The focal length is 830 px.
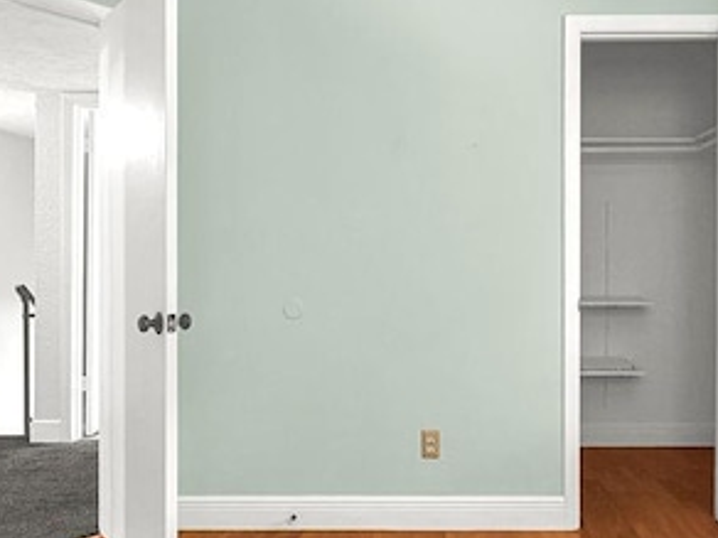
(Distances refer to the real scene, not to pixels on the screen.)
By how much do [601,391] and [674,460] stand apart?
23.9 inches

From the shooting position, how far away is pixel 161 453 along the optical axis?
8.63 feet

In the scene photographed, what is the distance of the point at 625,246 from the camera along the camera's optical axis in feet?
15.9

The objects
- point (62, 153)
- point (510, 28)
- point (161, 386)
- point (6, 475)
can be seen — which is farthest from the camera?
point (62, 153)

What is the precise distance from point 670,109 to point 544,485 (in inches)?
104

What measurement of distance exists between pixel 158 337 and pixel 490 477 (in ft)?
4.76

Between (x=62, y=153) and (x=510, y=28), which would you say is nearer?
(x=510, y=28)

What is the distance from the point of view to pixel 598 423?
4794 mm

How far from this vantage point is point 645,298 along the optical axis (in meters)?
4.82

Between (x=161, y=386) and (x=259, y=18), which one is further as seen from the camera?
(x=259, y=18)

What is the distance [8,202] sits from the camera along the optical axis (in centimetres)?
721

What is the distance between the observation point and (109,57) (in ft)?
10.4

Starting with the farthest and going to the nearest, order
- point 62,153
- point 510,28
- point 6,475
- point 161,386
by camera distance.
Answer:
point 62,153, point 6,475, point 510,28, point 161,386

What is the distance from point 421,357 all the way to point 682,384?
2234 mm

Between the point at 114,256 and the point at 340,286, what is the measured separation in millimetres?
855

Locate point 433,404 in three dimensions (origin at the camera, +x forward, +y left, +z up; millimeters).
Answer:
(3308, -309, -548)

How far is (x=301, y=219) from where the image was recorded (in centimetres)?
337

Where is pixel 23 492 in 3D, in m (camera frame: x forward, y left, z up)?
(4.05, 1.57, -1.06)

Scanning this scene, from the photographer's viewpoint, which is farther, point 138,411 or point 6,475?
point 6,475

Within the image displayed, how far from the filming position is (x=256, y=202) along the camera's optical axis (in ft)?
11.1

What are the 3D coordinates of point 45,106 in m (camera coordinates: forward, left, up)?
(5.54, 1.98, 1.03)

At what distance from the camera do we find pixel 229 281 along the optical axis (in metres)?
3.39

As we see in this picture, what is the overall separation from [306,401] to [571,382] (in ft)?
3.51
